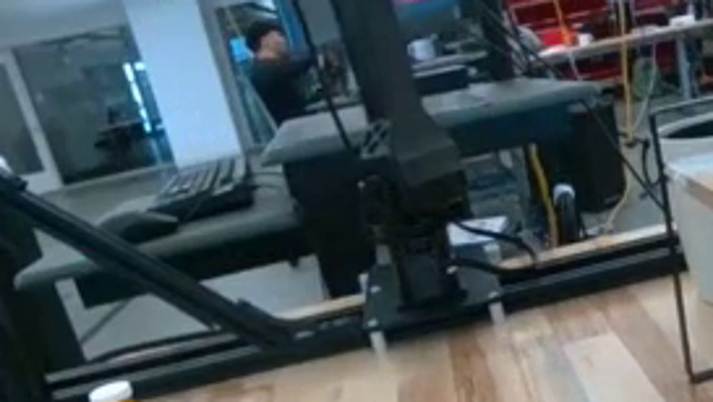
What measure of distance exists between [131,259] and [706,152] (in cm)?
48.2

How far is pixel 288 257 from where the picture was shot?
121.8 centimetres

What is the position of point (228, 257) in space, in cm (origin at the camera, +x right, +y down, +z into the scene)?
(-16.7, 7.9, 120.6)

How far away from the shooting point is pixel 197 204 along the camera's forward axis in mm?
1310

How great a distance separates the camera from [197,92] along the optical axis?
14.701 feet

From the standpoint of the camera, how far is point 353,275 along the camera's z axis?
46.98 inches

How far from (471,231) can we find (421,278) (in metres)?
0.117

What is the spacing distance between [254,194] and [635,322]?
79.1 centimetres

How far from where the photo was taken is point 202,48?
444.8 centimetres

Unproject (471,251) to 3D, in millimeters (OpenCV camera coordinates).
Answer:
(113, 49, 827)

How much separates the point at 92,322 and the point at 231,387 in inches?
20.72

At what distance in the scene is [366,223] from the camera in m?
0.777

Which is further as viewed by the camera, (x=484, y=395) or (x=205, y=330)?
(x=205, y=330)

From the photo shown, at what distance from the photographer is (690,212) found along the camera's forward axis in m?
0.630

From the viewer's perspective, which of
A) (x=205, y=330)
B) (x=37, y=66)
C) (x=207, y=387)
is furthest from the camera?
(x=37, y=66)

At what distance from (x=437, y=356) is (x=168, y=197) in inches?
29.09

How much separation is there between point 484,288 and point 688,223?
20.0 cm

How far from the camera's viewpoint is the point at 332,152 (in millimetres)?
1159

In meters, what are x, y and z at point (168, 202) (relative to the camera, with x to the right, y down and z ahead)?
(-0.264, 0.007, 1.320)

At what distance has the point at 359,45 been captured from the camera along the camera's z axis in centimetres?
72.9

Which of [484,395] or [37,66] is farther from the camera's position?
[37,66]

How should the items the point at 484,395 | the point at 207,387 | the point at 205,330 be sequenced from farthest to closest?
1. the point at 205,330
2. the point at 207,387
3. the point at 484,395
